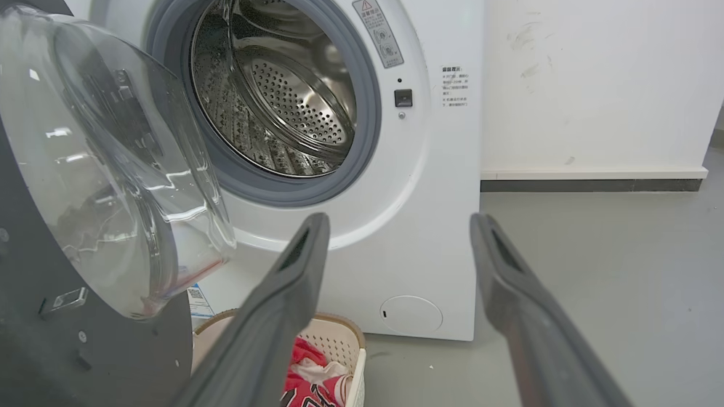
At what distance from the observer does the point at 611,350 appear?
61.9cm

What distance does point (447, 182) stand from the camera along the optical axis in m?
0.481

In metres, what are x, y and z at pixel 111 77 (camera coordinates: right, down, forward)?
(-0.189, -0.095, 0.281)

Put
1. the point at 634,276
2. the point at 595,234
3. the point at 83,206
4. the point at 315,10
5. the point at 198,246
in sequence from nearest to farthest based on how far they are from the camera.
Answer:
the point at 83,206, the point at 198,246, the point at 315,10, the point at 634,276, the point at 595,234

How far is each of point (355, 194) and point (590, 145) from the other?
0.807 metres

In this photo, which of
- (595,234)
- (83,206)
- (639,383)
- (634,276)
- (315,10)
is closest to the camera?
(83,206)

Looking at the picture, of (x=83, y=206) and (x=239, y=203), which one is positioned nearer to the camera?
(x=83, y=206)

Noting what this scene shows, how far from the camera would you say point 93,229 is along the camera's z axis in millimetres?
245

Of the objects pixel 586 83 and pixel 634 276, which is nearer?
pixel 634 276

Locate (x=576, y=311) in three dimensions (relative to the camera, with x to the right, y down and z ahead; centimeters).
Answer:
(44.1, 22.3, 70.3)

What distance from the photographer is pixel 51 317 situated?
0.206 metres

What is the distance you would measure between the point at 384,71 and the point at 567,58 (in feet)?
2.287

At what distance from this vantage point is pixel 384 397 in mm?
620

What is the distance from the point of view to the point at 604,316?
68.3 centimetres

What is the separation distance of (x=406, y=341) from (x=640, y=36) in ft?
3.011

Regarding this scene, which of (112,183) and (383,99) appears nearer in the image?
(112,183)

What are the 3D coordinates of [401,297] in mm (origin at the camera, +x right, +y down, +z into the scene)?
(68, 164, 624)

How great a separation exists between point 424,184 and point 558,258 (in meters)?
0.555

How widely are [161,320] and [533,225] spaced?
36.35 inches

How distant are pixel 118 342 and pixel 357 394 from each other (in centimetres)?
31.0

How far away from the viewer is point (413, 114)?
45.8cm

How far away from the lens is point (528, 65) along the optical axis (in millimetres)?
909

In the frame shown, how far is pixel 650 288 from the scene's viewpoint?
0.716m
